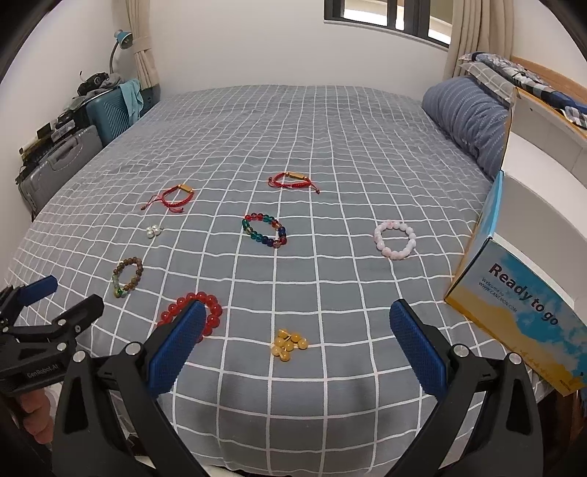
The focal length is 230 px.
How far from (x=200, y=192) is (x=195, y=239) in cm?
12.0

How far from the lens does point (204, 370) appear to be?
6.92 inches

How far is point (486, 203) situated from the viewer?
287mm

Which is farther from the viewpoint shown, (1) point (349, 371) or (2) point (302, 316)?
(2) point (302, 316)

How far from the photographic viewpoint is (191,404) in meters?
0.15

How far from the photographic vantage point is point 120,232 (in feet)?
0.99

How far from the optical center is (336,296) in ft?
0.79

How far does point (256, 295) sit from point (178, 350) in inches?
6.61

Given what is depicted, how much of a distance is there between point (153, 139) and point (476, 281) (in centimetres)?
96.1

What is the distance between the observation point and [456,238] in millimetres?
307

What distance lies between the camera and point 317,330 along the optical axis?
21.2 centimetres

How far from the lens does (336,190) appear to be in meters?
0.39

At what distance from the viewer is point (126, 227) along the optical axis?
1.014ft

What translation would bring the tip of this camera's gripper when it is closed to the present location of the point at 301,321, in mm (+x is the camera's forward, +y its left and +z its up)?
(90, -1, -48)

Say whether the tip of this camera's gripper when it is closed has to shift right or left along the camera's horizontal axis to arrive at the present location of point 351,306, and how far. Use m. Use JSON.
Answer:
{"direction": "right", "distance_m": 0.054}

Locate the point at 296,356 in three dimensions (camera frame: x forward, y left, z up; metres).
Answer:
(0.191, 0.003, -0.110)

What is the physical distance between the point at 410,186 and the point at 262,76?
100.7cm

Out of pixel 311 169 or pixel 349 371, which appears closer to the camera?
pixel 349 371

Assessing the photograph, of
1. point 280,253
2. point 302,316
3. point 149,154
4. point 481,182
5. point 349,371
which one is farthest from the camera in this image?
point 149,154

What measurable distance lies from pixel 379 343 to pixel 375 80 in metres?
1.23

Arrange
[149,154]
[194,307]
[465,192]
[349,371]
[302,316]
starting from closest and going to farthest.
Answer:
[194,307], [349,371], [302,316], [465,192], [149,154]

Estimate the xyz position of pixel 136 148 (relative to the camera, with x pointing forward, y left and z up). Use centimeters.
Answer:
(60.0, 57.9, 32.1)

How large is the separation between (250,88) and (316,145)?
0.70 metres

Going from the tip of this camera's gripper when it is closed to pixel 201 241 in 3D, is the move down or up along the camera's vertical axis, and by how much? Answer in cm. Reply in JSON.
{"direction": "up", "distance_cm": 3.2}

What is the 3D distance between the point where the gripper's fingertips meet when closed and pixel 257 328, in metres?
0.11

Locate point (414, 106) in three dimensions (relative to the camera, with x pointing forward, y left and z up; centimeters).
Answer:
(86.6, -56.0, 64.6)

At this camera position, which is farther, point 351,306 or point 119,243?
point 119,243
